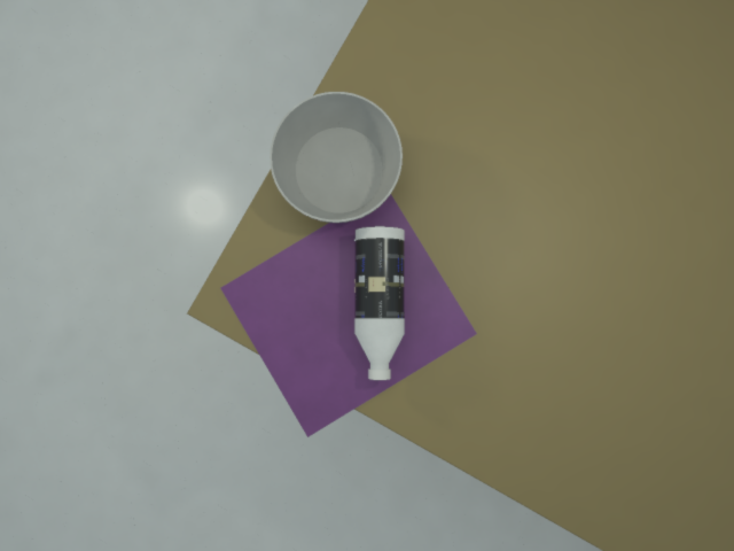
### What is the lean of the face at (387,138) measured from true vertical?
18°.

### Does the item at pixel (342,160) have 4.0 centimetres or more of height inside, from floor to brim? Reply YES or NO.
YES.

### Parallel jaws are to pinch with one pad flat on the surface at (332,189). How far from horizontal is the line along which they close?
90°.

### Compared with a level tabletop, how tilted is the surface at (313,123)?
67°.

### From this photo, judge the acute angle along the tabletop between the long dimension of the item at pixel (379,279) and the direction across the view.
90°.

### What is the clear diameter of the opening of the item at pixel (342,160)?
17.5 centimetres.

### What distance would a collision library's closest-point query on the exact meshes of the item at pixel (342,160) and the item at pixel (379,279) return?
1.3 centimetres.

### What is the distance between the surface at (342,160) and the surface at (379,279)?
20.1 centimetres.

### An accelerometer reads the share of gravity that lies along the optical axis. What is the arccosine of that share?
4°.

